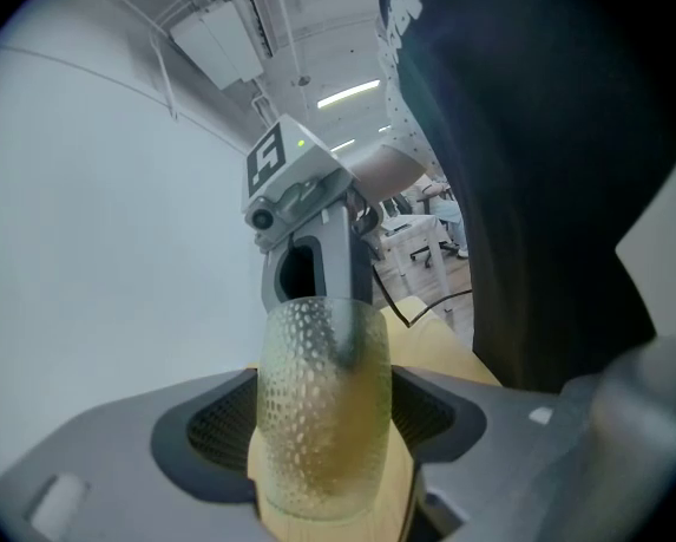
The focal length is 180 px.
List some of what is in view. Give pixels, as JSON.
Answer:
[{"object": "clear dimpled glass cup", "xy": [323, 417]}]

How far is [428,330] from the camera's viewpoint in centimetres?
35.4

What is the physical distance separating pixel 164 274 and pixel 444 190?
2454 mm

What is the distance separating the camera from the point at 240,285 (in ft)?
2.398

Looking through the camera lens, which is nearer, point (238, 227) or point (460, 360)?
point (460, 360)

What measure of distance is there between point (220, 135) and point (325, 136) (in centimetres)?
365.4

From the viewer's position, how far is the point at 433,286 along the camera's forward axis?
65.43 inches

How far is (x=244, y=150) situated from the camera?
1667mm

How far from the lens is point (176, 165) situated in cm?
55.9

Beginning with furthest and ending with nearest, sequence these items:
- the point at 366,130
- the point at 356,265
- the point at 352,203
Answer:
the point at 366,130, the point at 352,203, the point at 356,265

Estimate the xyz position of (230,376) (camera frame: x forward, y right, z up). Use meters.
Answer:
(0.065, -0.049, -0.048)

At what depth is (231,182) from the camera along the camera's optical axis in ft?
3.527

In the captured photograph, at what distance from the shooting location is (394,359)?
328 millimetres

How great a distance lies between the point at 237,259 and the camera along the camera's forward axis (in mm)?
799

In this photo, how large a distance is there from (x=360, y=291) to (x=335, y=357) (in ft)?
0.148

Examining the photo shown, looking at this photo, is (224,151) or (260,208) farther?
(224,151)

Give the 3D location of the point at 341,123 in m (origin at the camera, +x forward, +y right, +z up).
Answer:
(3.830, 0.154, 3.751)

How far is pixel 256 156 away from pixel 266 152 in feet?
0.060
